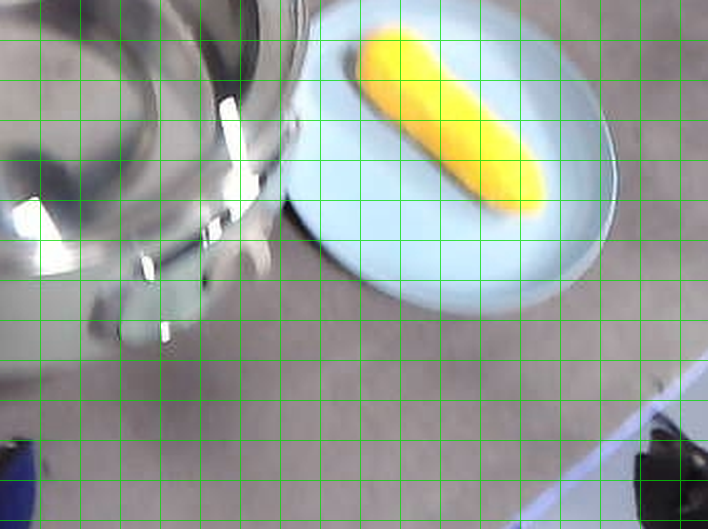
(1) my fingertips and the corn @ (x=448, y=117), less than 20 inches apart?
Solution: Yep
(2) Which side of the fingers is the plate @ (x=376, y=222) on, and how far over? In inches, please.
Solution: 0.8 to the right
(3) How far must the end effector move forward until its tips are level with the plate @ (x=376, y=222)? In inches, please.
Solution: 14.2
